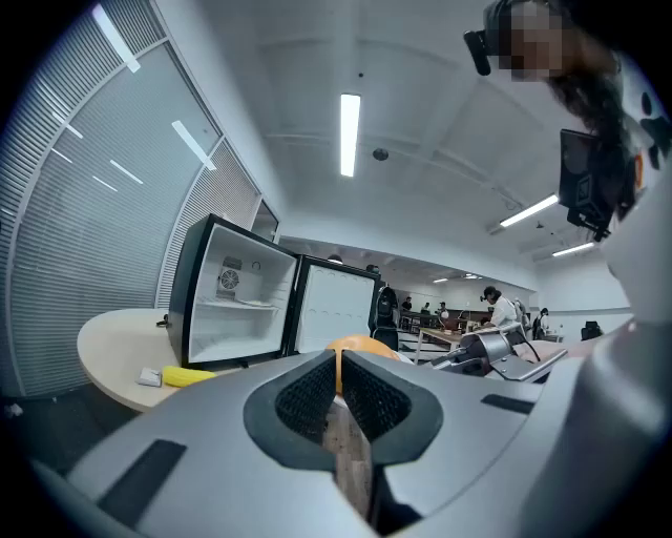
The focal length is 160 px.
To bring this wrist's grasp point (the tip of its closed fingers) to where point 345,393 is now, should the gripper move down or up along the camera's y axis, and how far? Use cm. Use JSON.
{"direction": "down", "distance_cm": 3.4}

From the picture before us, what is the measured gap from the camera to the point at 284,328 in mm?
623

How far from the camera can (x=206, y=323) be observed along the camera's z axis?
0.501 metres

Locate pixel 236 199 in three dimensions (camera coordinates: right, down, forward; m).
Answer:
(-1.226, -0.869, 1.658)

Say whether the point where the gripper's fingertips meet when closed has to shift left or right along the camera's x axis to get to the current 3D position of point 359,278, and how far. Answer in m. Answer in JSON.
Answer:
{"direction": "right", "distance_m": 0.099}

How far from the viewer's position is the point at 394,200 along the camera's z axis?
3.086 m

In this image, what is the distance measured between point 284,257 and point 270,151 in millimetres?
2384

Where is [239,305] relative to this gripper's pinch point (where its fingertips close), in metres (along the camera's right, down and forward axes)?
(-0.346, 0.070, 0.386)

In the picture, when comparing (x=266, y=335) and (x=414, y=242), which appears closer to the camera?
(x=266, y=335)

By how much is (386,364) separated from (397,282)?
165.41 inches

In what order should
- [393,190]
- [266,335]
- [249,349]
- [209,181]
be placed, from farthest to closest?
1. [393,190]
2. [209,181]
3. [266,335]
4. [249,349]

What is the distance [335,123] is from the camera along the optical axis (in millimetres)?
1888

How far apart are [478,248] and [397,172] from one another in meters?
2.633

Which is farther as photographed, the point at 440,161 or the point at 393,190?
the point at 393,190

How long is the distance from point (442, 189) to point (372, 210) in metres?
1.610

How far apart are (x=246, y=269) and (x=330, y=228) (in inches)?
99.82

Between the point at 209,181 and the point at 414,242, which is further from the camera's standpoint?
the point at 414,242

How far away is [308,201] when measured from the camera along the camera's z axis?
312.3cm

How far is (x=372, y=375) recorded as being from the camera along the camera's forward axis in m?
0.073

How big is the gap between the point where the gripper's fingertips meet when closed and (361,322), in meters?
0.654

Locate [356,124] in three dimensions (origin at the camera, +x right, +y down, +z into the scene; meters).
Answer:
(0.202, -1.521, 1.306)

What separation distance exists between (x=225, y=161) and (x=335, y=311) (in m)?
1.863

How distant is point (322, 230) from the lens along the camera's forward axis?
3.043m

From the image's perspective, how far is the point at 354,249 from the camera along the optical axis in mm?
3078

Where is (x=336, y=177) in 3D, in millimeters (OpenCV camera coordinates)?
(-12, -1920, 2996)

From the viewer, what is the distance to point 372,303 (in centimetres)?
75.1

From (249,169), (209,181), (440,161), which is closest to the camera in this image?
(209,181)
